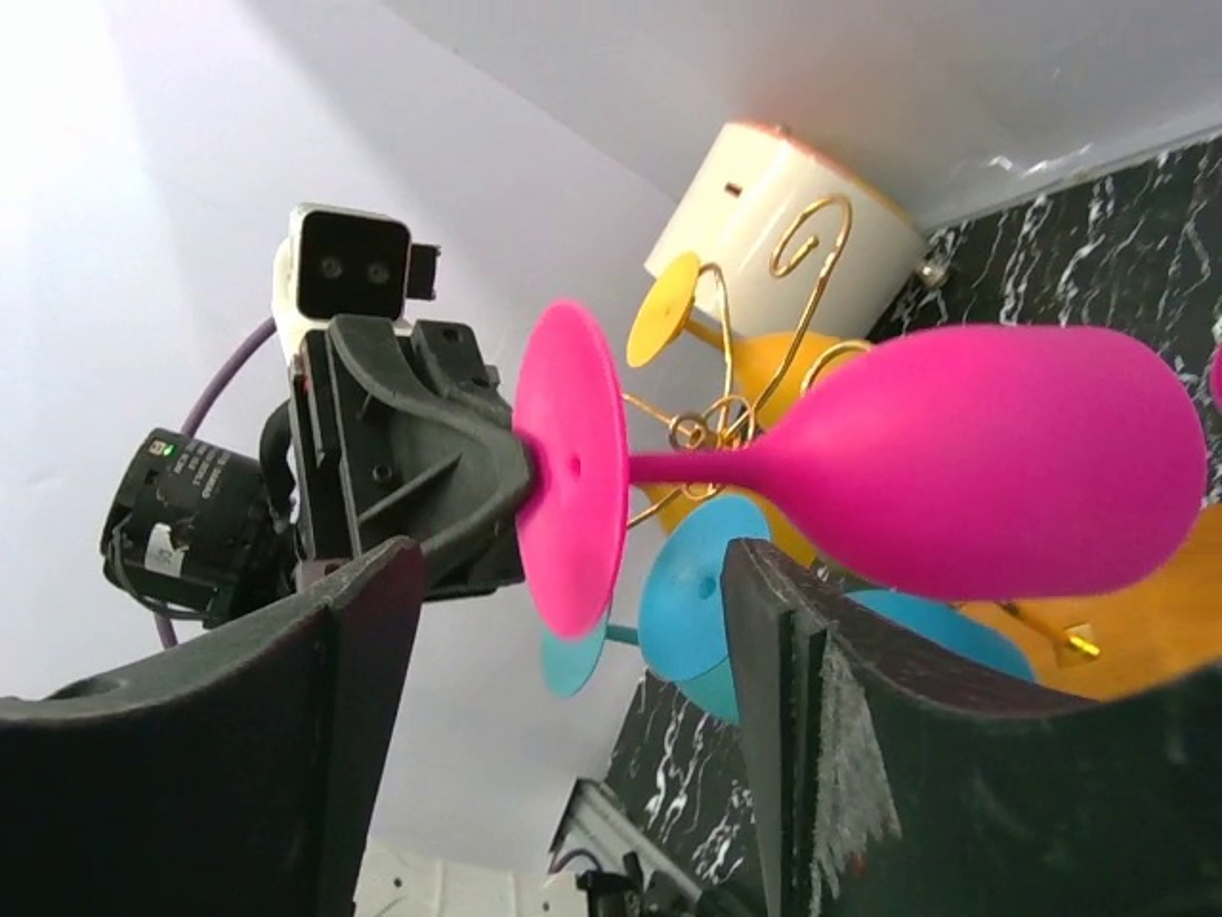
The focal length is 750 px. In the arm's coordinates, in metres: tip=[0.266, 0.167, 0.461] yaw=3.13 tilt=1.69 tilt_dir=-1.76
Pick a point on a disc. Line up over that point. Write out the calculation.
Disc: pixel (569, 402)
Going straight down, the gripper lands at: (595, 561)
Error right in the picture ≈ 0.012 m (measured parallel to the ground, though from here the point appears left of the landing spot)
Error up in the picture ≈ 0.032 m
Picture right, in the arm's axes = (cos(yaw), sin(yaw)) = (cos(3.13), sin(3.13)) = (-1.000, 0.012)
Picture up, in the arm's axes = (-sin(yaw), cos(yaw)) = (-0.012, -1.000)
Move = error right * picture right + error up * picture up = 0.012 * (-1.000, 0.012) + 0.032 * (-0.012, -1.000) = (-0.012, -0.032) m
Goal = tip + move = (0.266, 0.167) + (-0.012, -0.032) = (0.254, 0.135) m
Distance to move = sqrt((-0.012)^2 + (-0.032)^2) = 0.034 m
Already lined up (within 0.02 m)? 0.034 >= 0.02, so no
